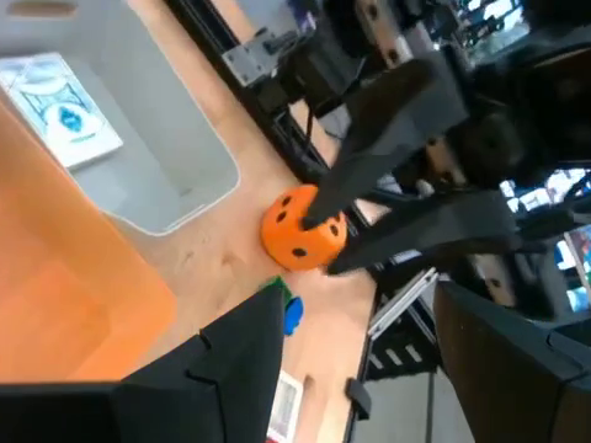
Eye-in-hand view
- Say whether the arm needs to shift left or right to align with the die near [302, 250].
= left
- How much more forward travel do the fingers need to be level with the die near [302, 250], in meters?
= 0.345
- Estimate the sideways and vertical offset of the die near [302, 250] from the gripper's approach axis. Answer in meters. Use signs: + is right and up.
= [-0.034, -0.137]
